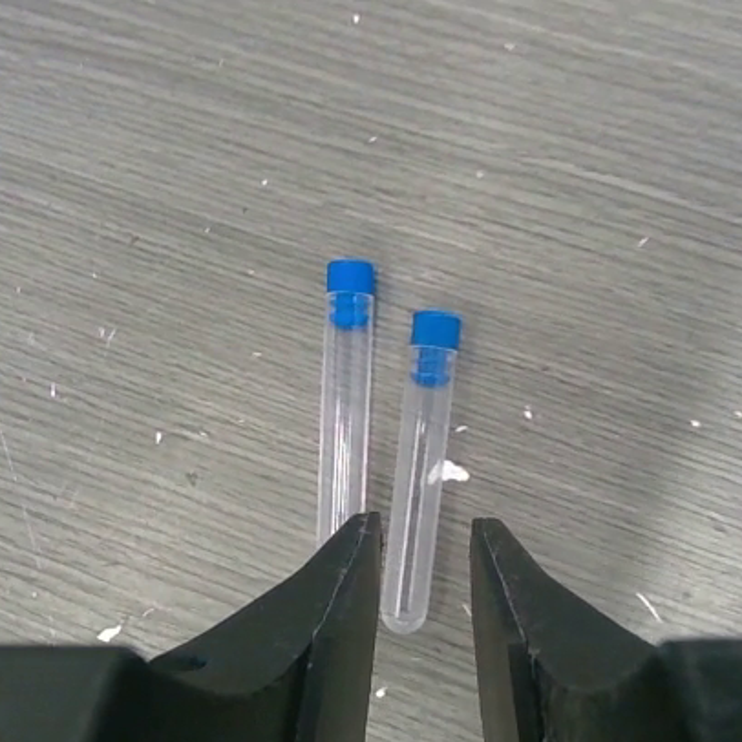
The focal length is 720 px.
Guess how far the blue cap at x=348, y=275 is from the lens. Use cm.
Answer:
18.8 cm, roughly.
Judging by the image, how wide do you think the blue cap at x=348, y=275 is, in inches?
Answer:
It's about 0.5 in across.
